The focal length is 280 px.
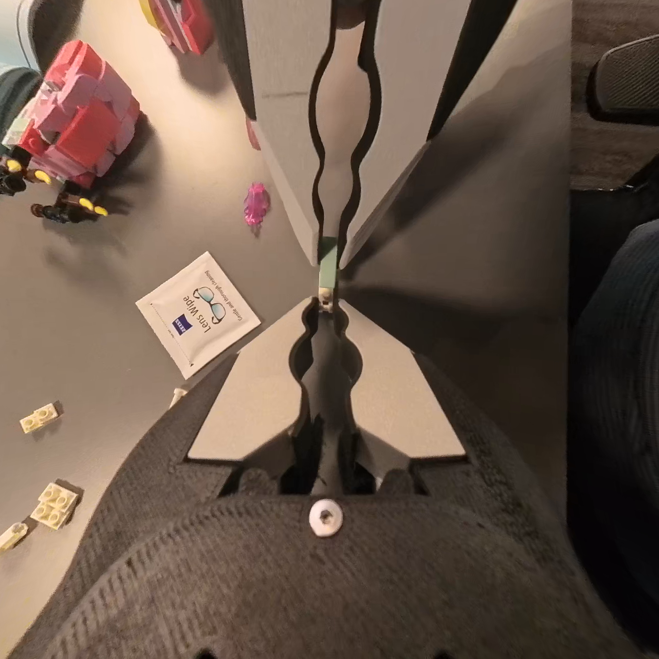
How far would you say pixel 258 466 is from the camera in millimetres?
65

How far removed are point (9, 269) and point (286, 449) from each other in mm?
213

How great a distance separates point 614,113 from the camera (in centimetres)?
25.5

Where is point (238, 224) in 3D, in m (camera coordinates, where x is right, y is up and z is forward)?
(-0.054, 0.062, 0.164)

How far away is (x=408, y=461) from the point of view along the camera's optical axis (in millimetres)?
64

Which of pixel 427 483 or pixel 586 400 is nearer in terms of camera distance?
pixel 427 483

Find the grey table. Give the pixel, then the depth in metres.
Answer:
[107, 285], 0.161 metres

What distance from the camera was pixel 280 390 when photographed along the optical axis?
0.082 m

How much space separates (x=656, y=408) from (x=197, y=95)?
0.336m

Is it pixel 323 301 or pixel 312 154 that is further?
pixel 323 301

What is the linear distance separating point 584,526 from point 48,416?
0.362 m

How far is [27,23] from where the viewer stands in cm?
17.2

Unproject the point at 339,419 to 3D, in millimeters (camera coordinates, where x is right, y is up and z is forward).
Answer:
(5, -47, 145)

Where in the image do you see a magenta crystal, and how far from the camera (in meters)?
(256,205), 0.160 meters

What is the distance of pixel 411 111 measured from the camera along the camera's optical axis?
9.3 centimetres

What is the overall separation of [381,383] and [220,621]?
6.0 cm

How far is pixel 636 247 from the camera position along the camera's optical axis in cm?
21.3

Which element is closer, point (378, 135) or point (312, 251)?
point (378, 135)

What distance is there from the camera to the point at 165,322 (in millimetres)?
155
